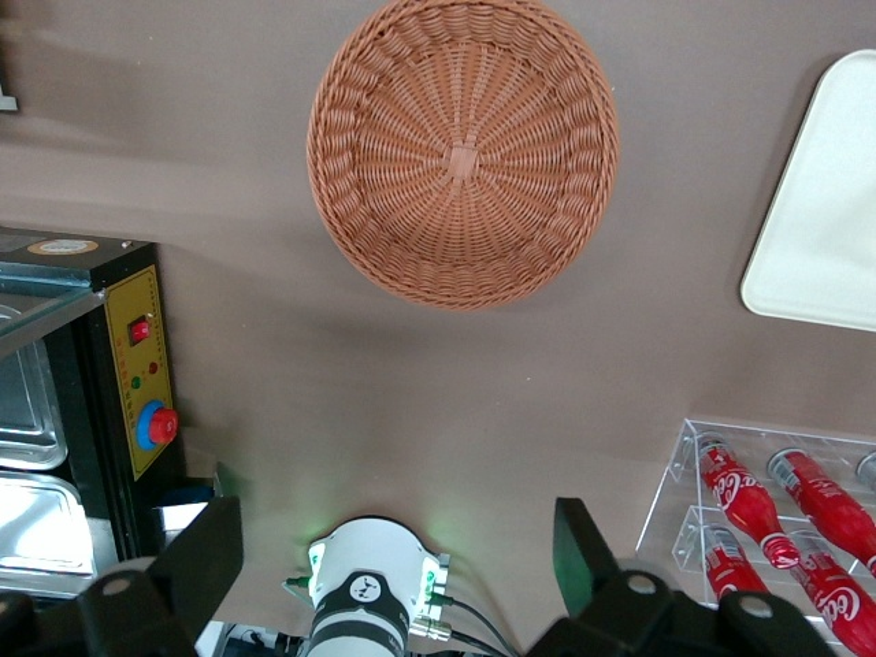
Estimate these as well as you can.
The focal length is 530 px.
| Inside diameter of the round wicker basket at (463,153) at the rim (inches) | 10.8 |
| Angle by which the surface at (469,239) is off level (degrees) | 2 |
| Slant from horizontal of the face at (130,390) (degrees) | 89 |
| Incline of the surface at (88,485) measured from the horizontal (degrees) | 12 |
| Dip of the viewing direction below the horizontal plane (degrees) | 67 |
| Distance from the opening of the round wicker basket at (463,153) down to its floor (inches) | 1.8 |
